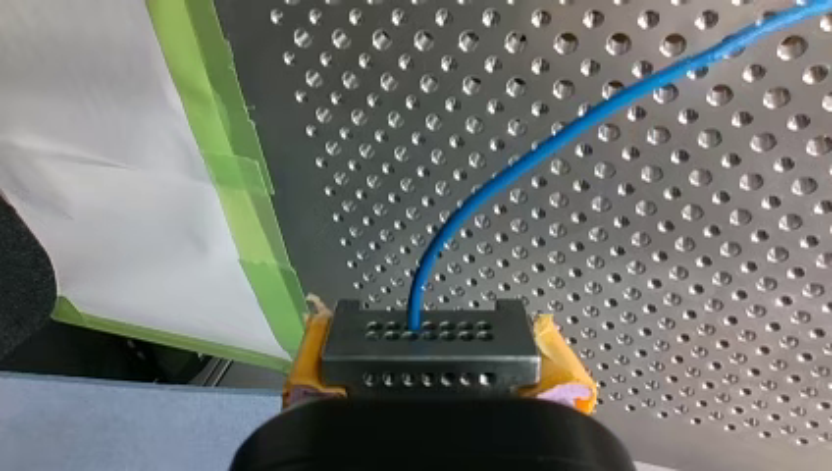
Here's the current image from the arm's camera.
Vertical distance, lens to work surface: 23.3 centimetres
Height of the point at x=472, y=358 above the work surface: 17.2 centimetres
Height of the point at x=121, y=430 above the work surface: 6.4 centimetres
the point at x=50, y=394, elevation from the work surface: 6.6 centimetres
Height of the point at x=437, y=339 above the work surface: 16.9 centimetres
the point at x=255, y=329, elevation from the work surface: 0.0 centimetres
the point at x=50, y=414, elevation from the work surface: 7.4 centimetres
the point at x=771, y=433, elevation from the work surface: 0.0 centimetres
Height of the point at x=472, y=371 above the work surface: 17.3 centimetres
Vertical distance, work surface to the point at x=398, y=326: 16.7 centimetres
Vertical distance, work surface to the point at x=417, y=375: 17.7 centimetres
